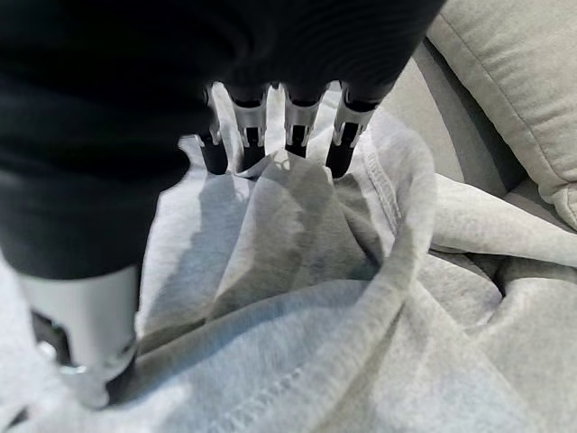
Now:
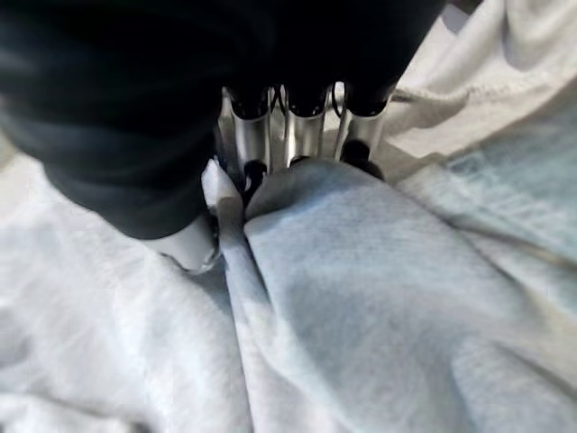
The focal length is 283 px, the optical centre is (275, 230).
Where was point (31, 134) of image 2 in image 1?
on the gripper
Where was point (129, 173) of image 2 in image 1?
on the gripper
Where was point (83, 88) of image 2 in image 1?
on the gripper
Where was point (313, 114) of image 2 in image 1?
on the gripper
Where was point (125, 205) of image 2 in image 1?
on the gripper
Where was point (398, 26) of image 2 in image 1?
on the gripper
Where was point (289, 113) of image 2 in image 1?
on the gripper
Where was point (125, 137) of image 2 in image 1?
on the gripper
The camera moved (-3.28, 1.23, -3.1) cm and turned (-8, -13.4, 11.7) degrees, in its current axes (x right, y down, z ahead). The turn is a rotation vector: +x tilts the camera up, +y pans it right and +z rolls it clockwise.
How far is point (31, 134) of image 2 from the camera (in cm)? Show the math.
Match in image 1: it moves with the camera, so can't triangulate
Depth ≈ 5.0 cm
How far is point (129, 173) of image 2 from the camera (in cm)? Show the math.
Match in image 1: it moves with the camera, so can't triangulate
Depth ≈ 6.1 cm
